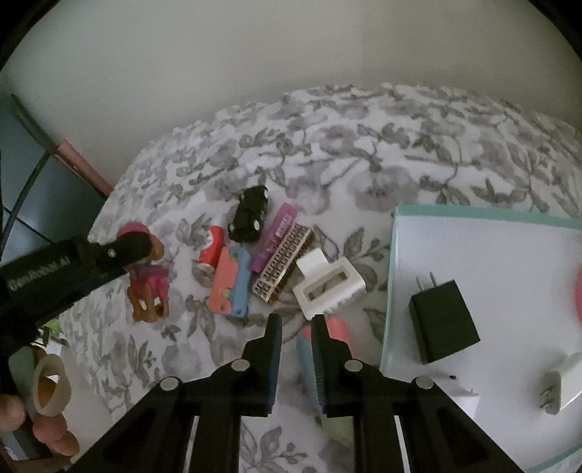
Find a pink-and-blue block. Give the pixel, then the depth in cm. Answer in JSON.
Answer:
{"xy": [230, 285], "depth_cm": 21.2}

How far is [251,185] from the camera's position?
11.83 inches

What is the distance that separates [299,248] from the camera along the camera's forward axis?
21.4 centimetres

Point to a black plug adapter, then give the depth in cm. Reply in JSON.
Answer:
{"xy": [443, 321], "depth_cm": 12.3}

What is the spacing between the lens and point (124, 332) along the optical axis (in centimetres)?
26.3

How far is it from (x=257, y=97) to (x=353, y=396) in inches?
22.81

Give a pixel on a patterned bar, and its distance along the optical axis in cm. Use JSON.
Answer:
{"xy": [284, 263], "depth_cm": 20.9}

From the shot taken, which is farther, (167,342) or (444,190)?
(167,342)

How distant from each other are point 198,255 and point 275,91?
16.07 inches

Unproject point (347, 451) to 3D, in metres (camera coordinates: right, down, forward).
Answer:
(0.044, 0.162, 0.117)

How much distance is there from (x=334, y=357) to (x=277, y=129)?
0.361 m

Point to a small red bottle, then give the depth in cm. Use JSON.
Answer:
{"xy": [210, 250], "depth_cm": 24.7}

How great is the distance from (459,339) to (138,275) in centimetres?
22.7

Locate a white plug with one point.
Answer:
(564, 383)

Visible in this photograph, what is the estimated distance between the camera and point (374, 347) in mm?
158

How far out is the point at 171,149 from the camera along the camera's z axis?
0.516 meters

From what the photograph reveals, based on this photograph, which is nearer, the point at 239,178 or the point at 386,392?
the point at 386,392

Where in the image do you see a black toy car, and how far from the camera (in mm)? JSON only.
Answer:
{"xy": [249, 214], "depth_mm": 242}

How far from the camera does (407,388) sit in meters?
0.060

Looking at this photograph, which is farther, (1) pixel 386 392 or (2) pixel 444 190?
(2) pixel 444 190

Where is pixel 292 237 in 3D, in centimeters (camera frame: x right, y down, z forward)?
(0.1, 0.1, 22.0)

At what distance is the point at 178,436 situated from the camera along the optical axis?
46 mm

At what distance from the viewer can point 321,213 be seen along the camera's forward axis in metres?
0.240
